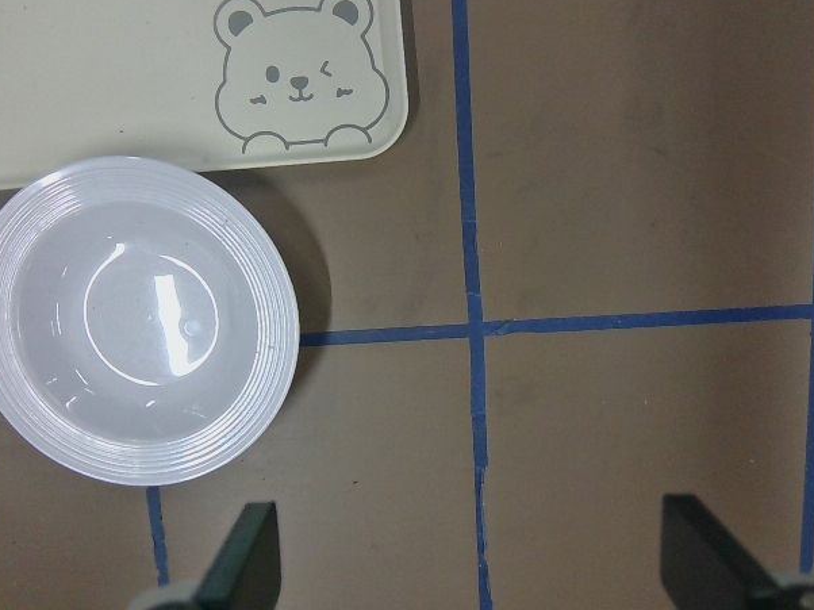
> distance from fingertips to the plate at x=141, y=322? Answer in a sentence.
From the end effector fingertips to the plate at x=141, y=322 it is 35.1 centimeters.
